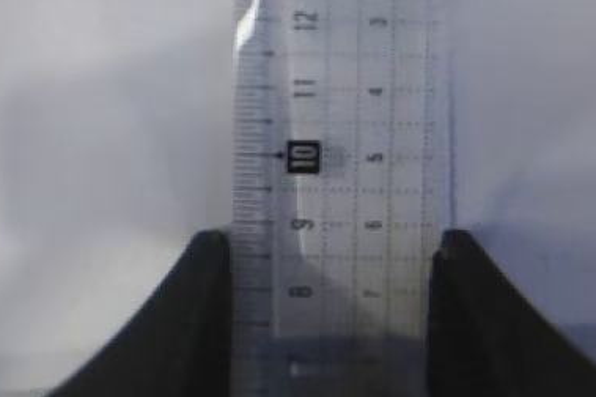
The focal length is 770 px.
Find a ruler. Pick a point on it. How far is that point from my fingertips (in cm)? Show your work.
Where the fingertips would meet: at (327, 253), depth ≈ 12.1 cm
Ruler: at (340, 106), depth ≈ 11.3 cm
Forward = object depth - fingertip depth = 11.3 - 12.1 = -0.8 cm
Right of the fingertips ≈ 0.2 cm
Down from the fingertips ≈ -2.3 cm
Total distance = sqrt(forward^2 + right^2 + down^2) = sqrt((-0.8)^2 + 0.2^2 + (-2.3)^2) = 2.4 cm
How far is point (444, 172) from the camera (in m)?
0.117
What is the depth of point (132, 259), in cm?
12.3
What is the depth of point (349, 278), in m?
0.115
